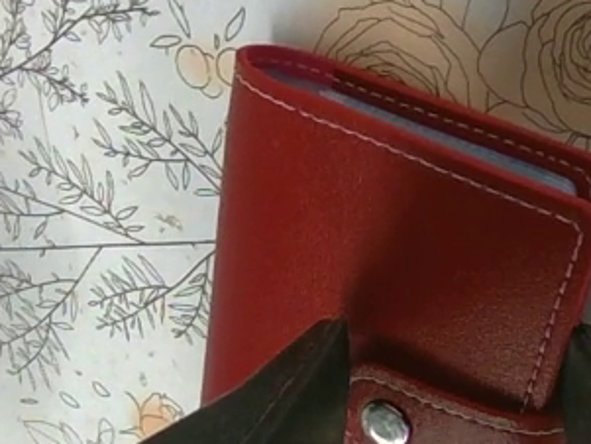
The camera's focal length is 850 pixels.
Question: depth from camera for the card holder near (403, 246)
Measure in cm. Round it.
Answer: Close to 14 centimeters.

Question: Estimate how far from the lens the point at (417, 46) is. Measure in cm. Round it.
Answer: That's 15 centimeters.

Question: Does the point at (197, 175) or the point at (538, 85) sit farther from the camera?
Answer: It's the point at (197, 175).

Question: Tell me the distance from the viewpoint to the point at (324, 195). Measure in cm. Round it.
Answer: I'd estimate 15 centimeters.

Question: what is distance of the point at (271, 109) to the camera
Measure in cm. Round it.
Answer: It's 15 centimeters away.

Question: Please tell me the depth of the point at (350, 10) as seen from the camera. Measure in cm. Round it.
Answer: About 16 centimeters.

